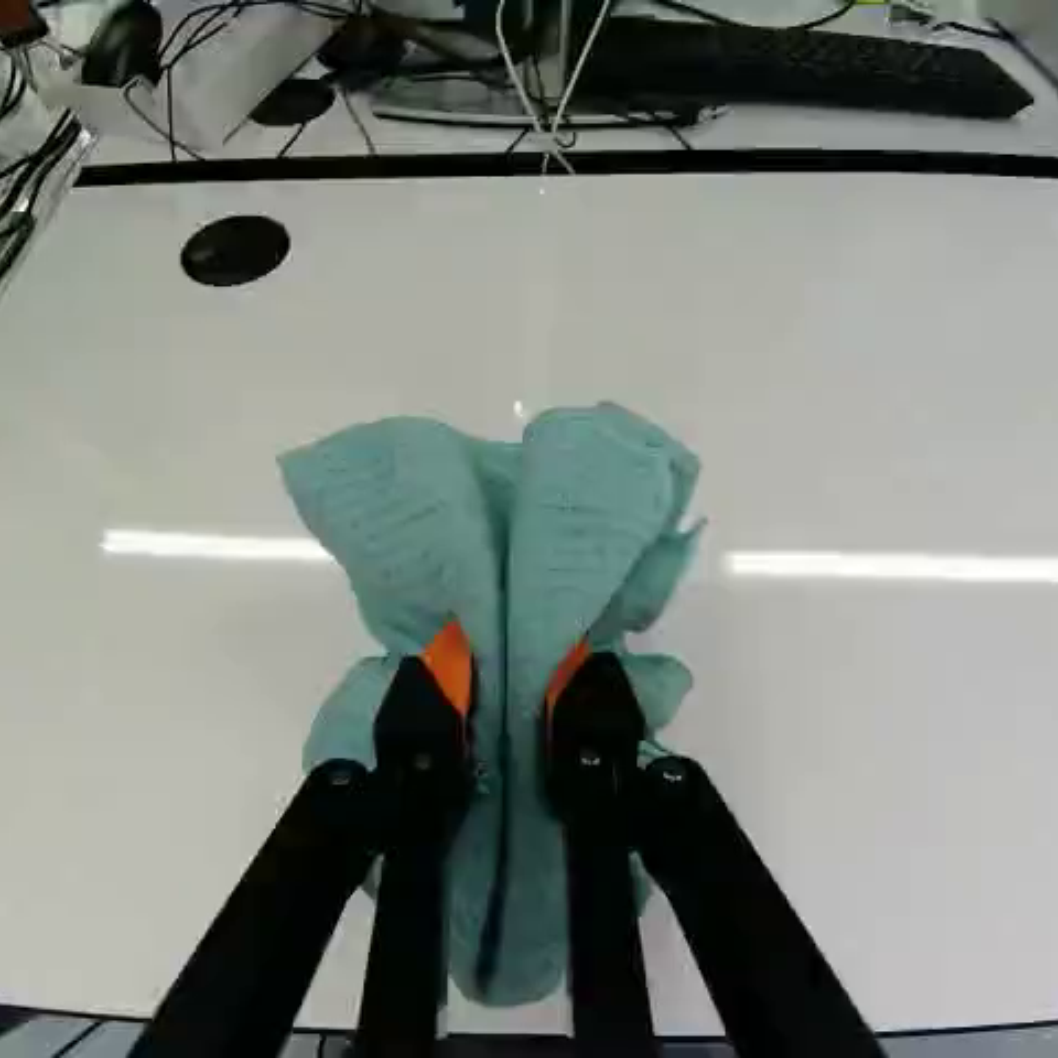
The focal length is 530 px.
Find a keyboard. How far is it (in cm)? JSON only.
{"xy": [655, 65], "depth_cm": 47.0}
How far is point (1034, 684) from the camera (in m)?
0.270
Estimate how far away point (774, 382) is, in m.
0.360
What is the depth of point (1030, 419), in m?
0.342
